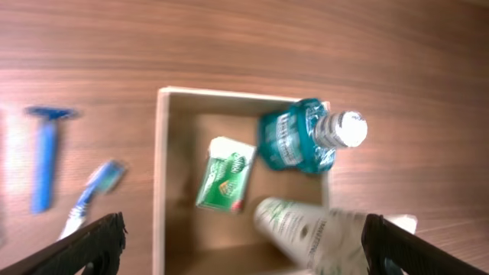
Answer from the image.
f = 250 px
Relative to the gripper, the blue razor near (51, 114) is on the left.
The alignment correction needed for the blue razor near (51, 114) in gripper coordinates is 22.1 centimetres left and 2.7 centimetres down.
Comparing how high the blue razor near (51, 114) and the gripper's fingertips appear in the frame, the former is higher.
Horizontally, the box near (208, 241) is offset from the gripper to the left.
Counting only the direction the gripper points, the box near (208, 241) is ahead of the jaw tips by 16.2 centimetres.
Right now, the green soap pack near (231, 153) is 22.6 centimetres from the gripper tips.
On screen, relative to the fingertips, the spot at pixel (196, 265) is lower.
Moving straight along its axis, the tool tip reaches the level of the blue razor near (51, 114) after 19.2 centimetres.
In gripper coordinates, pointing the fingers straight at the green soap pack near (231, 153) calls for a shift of 1.8 centimetres left and 8.7 centimetres down.
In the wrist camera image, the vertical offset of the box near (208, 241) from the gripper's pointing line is 19.5 centimetres down.
